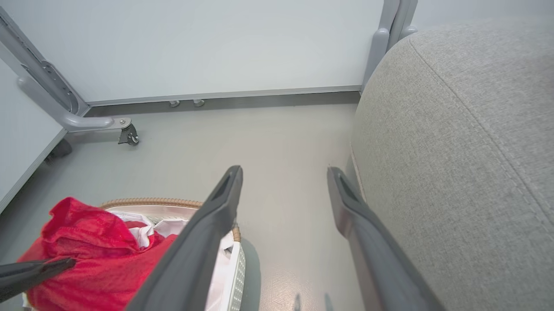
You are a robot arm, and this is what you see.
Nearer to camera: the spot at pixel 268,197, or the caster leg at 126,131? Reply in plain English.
The spot at pixel 268,197 and the caster leg at 126,131 differ in depth, and the closer of them is the spot at pixel 268,197.
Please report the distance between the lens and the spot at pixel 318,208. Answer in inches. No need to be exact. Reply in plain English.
The distance between the camera and the spot at pixel 318,208 comes out to 19 inches.
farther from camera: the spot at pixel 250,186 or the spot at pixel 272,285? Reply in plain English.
Between the spot at pixel 250,186 and the spot at pixel 272,285, the object deeper in the scene is the spot at pixel 250,186.
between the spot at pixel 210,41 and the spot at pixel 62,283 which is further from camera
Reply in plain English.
Comparing the spot at pixel 210,41 with the spot at pixel 62,283, the object at greater depth is the spot at pixel 210,41.
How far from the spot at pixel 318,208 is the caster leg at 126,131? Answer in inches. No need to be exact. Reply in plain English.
distance from the caster leg at 126,131 to the spot at pixel 318,208 is roughly 24 inches
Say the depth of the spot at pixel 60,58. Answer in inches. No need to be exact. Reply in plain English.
From the look of it, the spot at pixel 60,58 is 23 inches from the camera.
